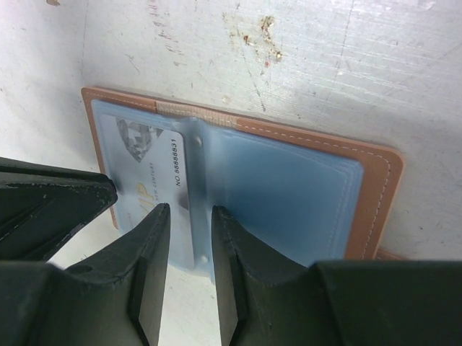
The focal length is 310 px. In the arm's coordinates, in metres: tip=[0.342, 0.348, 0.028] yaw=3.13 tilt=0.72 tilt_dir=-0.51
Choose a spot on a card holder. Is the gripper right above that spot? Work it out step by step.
Card holder: at (291, 187)
Where the gripper would land: (195, 206)
Gap right in the image: about 0.042 m
Gap up in the image: about 0.026 m
Image right, in the arm's axes = (cos(yaw), sin(yaw)) = (cos(3.13), sin(3.13)) = (-1.000, 0.012)
Image up, in the arm's axes = (-sin(yaw), cos(yaw)) = (-0.012, -1.000)
Move = gap right * image right + gap up * image up = 0.042 * (-1.000, 0.012) + 0.026 * (-0.012, -1.000) = (-0.042, -0.025) m
Goal = tip + move = (0.342, 0.348) + (-0.042, -0.025) = (0.300, 0.323) m
Length of the move = sqrt((-0.042)^2 + (-0.025)^2) = 0.049 m
Lined up (within 0.02 m)? 0.049 >= 0.02, so no
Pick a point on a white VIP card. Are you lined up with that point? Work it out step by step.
White VIP card: at (141, 148)
Where the gripper would land: (195, 206)
Gap right in the image: about -0.033 m
Gap up in the image: about 0.023 m
Image right, in the arm's axes = (cos(yaw), sin(yaw)) = (cos(3.13), sin(3.13)) = (-1.000, 0.012)
Image up, in the arm's axes = (-sin(yaw), cos(yaw)) = (-0.012, -1.000)
Move = gap right * image right + gap up * image up = -0.033 * (-1.000, 0.012) + 0.023 * (-0.012, -1.000) = (0.033, -0.023) m
Goal = tip + move = (0.342, 0.348) + (0.033, -0.023) = (0.375, 0.325) m
Length of the move = sqrt(0.033^2 + (-0.023)^2) = 0.040 m
Lined up (within 0.02 m)? 0.040 >= 0.02, so no
